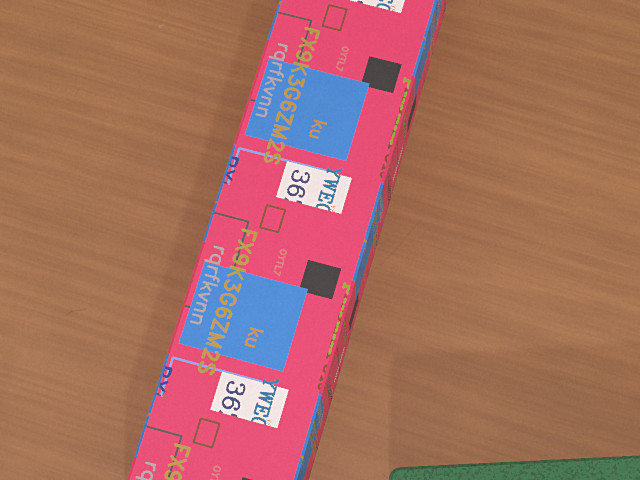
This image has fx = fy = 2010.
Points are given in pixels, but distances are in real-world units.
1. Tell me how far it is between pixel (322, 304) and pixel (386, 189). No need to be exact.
2 in.
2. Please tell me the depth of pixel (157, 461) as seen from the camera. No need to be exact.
22 in.
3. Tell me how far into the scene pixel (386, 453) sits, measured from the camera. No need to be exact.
23 in.
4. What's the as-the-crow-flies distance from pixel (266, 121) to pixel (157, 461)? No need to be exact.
4 in.
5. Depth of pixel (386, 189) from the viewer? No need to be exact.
23 in.
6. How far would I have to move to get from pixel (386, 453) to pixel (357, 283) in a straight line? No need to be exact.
2 in.
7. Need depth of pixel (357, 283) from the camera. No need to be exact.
22 in.
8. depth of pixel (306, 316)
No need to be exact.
22 in.
